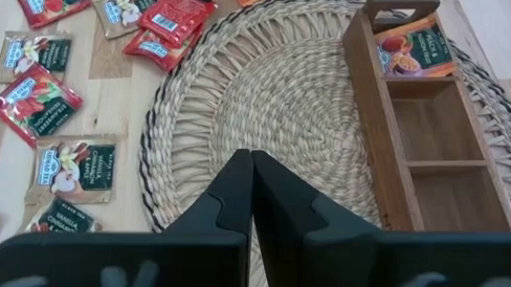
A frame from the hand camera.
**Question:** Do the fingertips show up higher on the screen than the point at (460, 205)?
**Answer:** Yes.

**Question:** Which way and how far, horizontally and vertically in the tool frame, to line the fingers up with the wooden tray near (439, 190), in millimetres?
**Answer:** To center the wooden tray near (439, 190) on the tool axis, the gripper moves 184 millimetres to the right and 121 millimetres down.

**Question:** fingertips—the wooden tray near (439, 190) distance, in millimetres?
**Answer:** From the end effector fingertips to the wooden tray near (439, 190) it is 270 millimetres.

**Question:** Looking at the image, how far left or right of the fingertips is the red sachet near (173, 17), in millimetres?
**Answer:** The left-right offset of the red sachet near (173, 17) with respect to the end effector is 62 millimetres to the left.

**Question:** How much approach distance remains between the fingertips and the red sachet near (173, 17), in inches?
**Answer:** For the fingertips to be even with the red sachet near (173, 17), the arm must advance 11.7 inches.

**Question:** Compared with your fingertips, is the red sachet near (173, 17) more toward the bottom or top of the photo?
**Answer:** The red sachet near (173, 17) is nearer the top of the photo than the fingertips.

